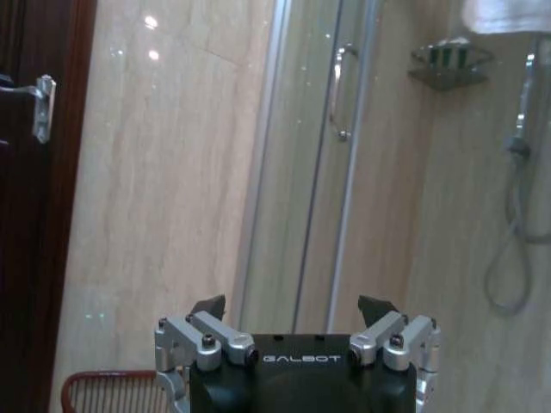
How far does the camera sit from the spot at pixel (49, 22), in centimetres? 82.1 cm
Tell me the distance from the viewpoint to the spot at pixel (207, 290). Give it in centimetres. 96.3 cm
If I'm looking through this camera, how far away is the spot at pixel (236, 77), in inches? 37.7 in
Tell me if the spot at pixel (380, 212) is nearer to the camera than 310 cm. Yes
